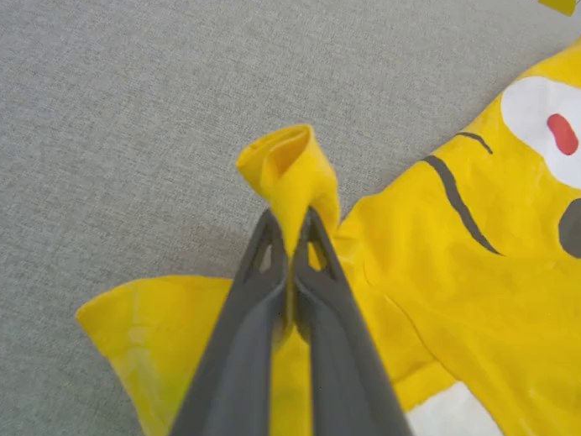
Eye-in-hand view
How far is point column 222, row 37 from me, looking through this camera in millimetres? Just the number.

213

Range to point column 294, row 195 in millimetres? Just the number.

96

Relative to point column 199, row 204, how far back does point column 448, row 110 sit in millimetres? Just the number.

62

How far into the scene is the garment at column 578, row 306, counting from the camera in millimetres? Just the number.

180

